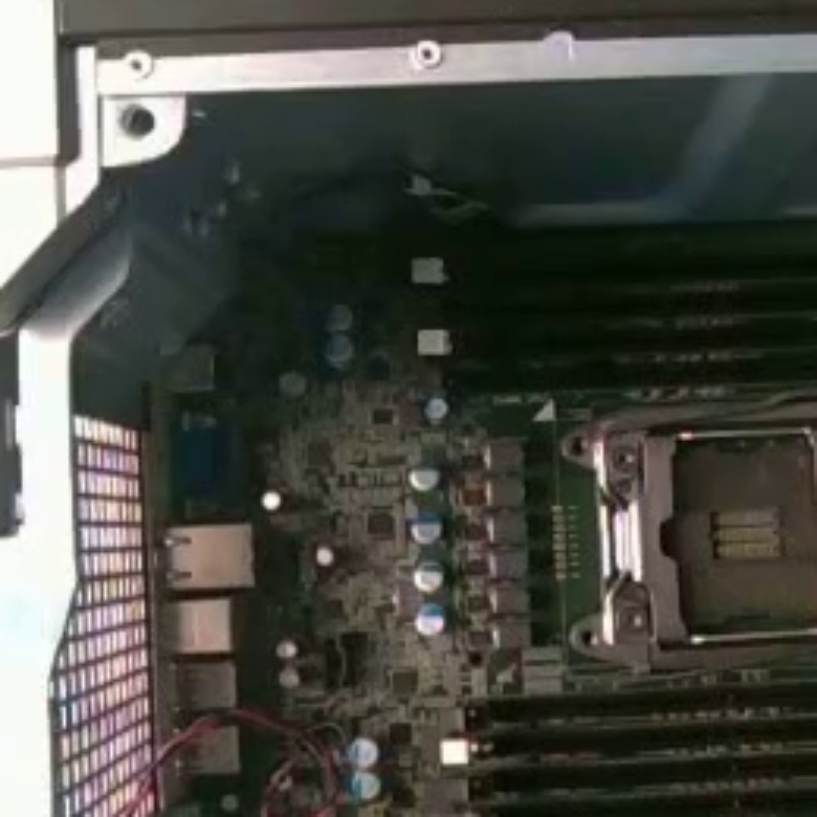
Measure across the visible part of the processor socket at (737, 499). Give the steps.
True size ≈ 7.4 cm
Endpoints: (733, 408), (746, 662)
Size in pixels = √((746 − 733)² + (662 − 408)²) = 254 px
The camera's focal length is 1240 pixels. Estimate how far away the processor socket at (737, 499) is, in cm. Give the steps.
Depth = focal length × true size ÷ size in pixels = 1240 × 7.4 ÷ 254 = 36.1 cm
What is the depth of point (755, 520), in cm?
36.2
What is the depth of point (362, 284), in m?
0.36
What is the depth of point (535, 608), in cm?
36.2
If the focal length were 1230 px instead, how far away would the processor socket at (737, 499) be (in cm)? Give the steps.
Depth = focal length × true size ÷ size in pixels = 1230 × 7.4 ÷ 254 = 35.8 cm
